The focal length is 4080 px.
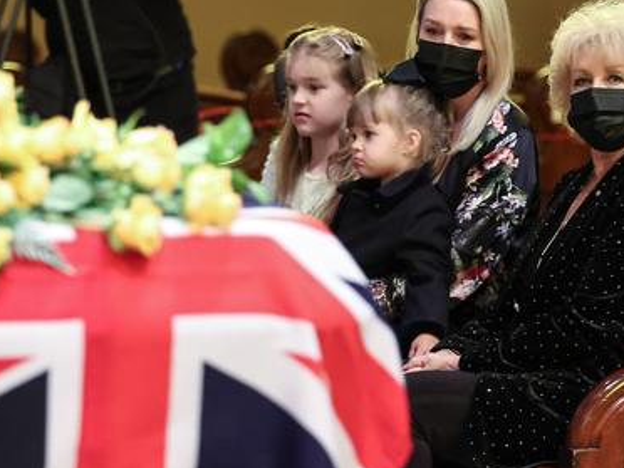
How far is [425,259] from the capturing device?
342 inches

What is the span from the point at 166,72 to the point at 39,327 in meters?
4.39

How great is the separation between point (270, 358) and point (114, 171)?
1.29 ft

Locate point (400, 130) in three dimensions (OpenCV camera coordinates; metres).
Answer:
(0.19, -0.23, 8.91)

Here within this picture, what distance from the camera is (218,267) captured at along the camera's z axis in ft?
14.9

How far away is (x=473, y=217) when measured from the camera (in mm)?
8939

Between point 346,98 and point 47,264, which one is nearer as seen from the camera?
point 47,264

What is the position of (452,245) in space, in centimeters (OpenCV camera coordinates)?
(31, 3, 892)

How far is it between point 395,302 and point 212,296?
13.9ft

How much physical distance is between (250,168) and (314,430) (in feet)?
25.1

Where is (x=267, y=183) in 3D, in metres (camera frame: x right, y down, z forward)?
(-0.11, -0.12, 9.82)

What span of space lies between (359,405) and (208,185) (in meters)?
0.30

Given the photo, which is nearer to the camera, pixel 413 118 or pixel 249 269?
pixel 249 269

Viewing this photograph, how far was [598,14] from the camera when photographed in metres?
8.46

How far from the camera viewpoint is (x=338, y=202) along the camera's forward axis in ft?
30.1

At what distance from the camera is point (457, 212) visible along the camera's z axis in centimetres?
897

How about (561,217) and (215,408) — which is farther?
(561,217)

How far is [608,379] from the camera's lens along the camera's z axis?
7.60m

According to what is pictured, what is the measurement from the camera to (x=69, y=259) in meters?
4.49

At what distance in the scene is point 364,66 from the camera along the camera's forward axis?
31.4 feet

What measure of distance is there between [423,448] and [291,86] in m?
1.72
